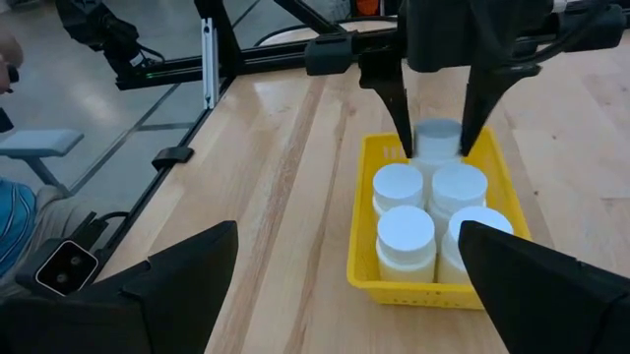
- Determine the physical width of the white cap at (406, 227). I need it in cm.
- 3.5 cm
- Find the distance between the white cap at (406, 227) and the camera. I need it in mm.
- 203 mm
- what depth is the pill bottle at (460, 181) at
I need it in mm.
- 220 mm
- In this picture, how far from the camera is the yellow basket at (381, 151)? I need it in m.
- 0.300 m
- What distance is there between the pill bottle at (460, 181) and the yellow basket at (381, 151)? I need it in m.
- 0.092 m
